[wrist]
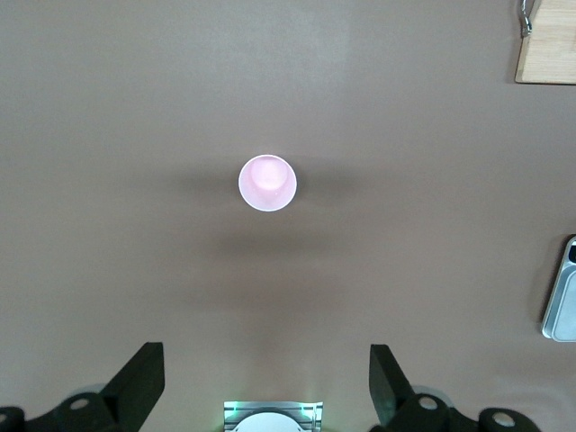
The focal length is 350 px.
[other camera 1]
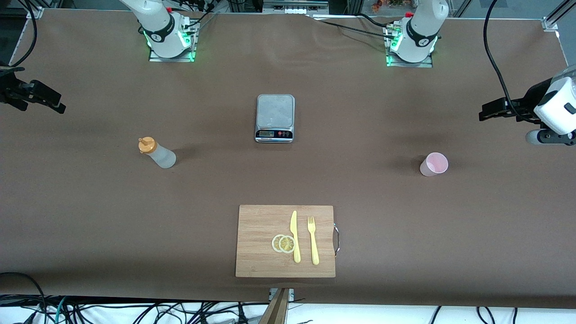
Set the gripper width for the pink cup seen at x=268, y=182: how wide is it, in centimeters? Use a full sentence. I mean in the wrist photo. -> The true width of the pink cup seen at x=268, y=182 is 8.1 centimeters.
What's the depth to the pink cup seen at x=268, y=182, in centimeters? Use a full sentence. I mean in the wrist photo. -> The distance from the camera to the pink cup seen at x=268, y=182 is 52.8 centimeters.
